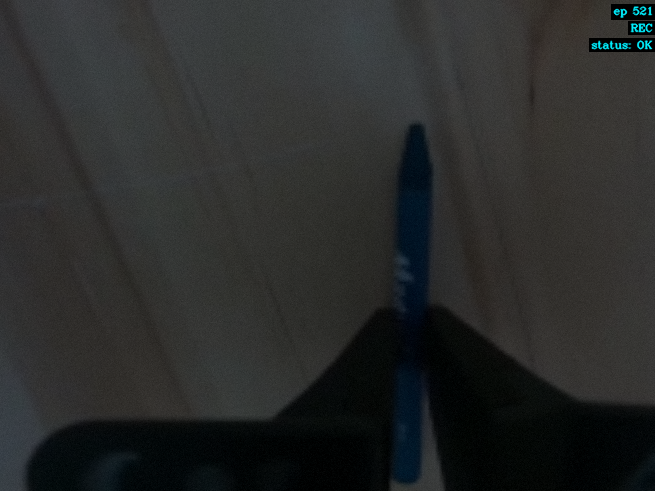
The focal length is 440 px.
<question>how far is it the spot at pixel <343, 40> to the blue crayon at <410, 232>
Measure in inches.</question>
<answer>About 1.8 in.</answer>
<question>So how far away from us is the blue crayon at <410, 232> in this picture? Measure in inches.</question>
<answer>About 3.9 in.</answer>
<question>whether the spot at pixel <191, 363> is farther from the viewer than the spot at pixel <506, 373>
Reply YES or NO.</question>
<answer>YES.</answer>
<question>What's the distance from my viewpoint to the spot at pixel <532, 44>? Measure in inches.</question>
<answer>About 3.8 in.</answer>
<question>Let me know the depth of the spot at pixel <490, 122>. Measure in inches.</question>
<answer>About 4.0 in.</answer>
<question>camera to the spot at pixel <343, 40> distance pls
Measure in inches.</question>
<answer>About 3.8 in.</answer>
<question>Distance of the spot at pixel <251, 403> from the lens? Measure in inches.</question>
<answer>About 4.6 in.</answer>
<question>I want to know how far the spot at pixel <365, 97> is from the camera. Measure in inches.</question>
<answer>About 3.9 in.</answer>
